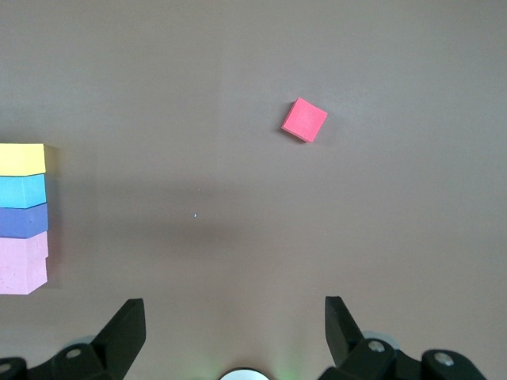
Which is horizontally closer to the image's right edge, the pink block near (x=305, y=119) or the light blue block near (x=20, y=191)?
The pink block.
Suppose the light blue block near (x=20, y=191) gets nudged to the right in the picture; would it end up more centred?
Yes.
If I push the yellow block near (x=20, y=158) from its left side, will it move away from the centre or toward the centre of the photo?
Toward the centre.
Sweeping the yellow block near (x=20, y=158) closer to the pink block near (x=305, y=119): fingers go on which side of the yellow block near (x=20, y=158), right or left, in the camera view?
Left.
